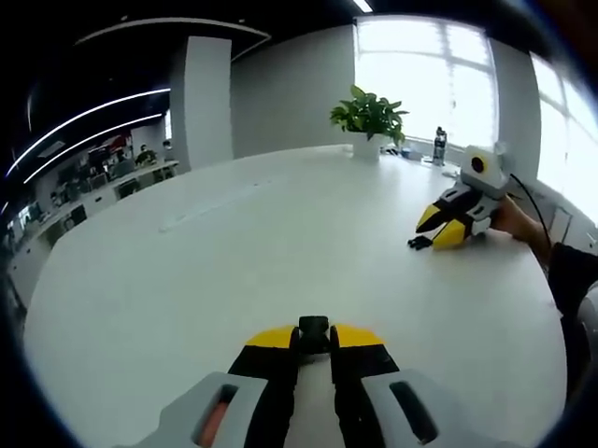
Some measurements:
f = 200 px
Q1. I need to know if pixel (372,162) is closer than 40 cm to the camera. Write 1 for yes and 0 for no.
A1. 0

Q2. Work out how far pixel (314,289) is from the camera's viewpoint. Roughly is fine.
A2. 17 cm

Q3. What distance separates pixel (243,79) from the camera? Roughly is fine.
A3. 260 cm

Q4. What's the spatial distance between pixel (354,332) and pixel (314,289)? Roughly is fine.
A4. 8 cm

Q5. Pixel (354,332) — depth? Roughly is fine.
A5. 9 cm

